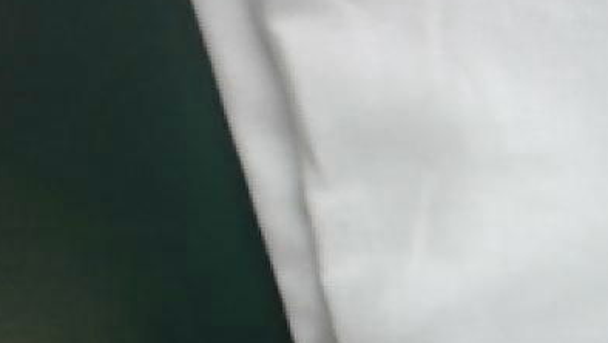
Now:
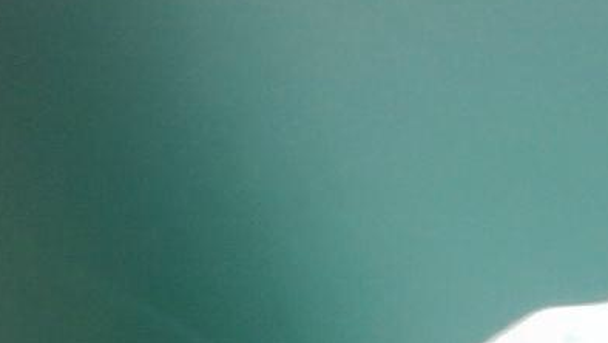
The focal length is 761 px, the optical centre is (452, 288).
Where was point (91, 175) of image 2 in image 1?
out of view
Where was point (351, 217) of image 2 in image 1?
out of view
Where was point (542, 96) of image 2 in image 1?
out of view
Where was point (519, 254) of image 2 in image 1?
out of view
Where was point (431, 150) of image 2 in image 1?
out of view
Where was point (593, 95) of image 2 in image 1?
out of view
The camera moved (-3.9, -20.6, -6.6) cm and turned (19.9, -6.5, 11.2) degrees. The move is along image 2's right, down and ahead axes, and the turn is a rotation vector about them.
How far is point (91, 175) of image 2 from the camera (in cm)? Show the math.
In image 1: out of view, so can't triangulate
Depth ~ 26.4 cm
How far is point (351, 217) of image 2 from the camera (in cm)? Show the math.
In image 1: out of view, so can't triangulate
Depth ~ 26.1 cm
